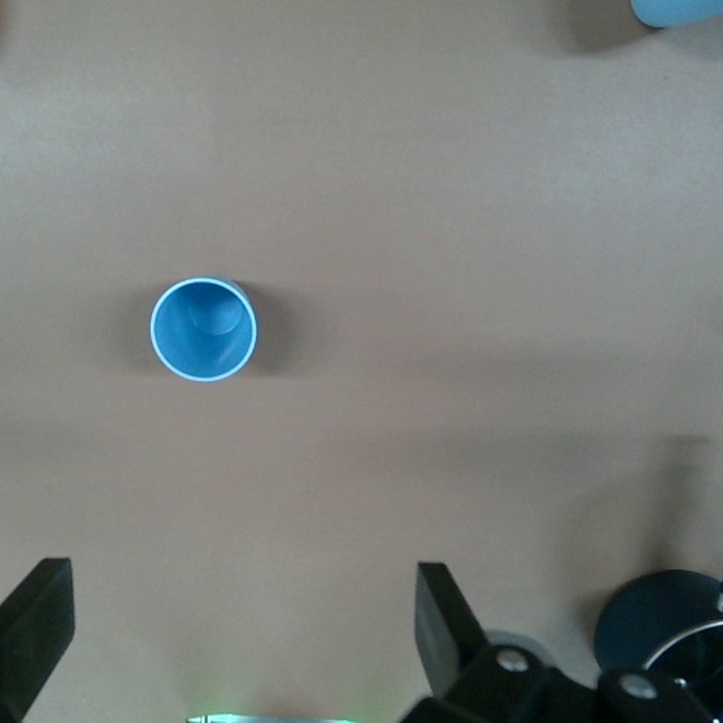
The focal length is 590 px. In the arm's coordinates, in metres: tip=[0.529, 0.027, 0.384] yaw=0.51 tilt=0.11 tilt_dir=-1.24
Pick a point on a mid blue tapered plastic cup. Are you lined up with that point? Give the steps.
Mid blue tapered plastic cup: at (202, 320)
Where the gripper would land: (280, 336)
Offset right in the picture ≈ -0.071 m
Offset up in the picture ≈ 0.017 m
Picture right, in the arm's axes = (cos(yaw), sin(yaw)) = (cos(0.51), sin(0.51)) = (0.873, 0.488)
Picture up, in the arm's axes = (-sin(yaw), cos(yaw)) = (-0.488, 0.873)
Move = offset right × picture right + offset up × picture up = -0.071 × (0.873, 0.488) + 0.017 × (-0.488, 0.873) = (-0.070, -0.020) m
Target = tip + move = (0.529, 0.027) + (-0.070, -0.020) = (0.459, 0.007) m
Length of the move = √((-0.070)² + (-0.020)²) = 0.073 m
Lined up (within 0.02 m)? 0.073 ≥ 0.02, so no
